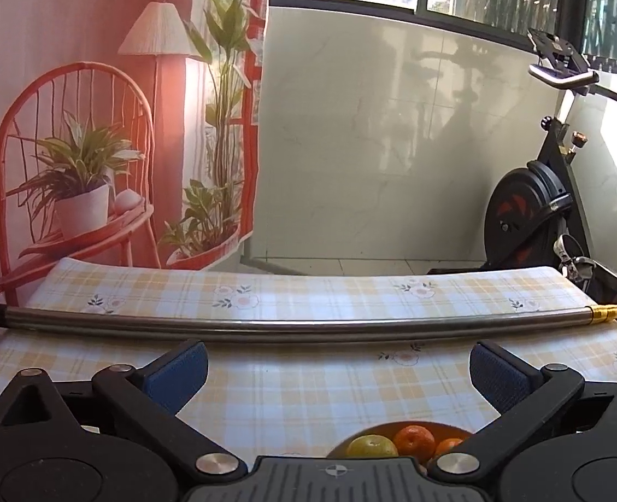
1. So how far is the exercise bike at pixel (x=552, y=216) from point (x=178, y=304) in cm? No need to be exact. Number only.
116
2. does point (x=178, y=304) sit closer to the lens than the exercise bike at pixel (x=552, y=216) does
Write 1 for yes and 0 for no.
1
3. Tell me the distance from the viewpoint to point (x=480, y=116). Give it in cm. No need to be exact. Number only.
151
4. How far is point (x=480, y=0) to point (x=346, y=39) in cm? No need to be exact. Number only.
72
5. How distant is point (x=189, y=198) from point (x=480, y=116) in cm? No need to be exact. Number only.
119
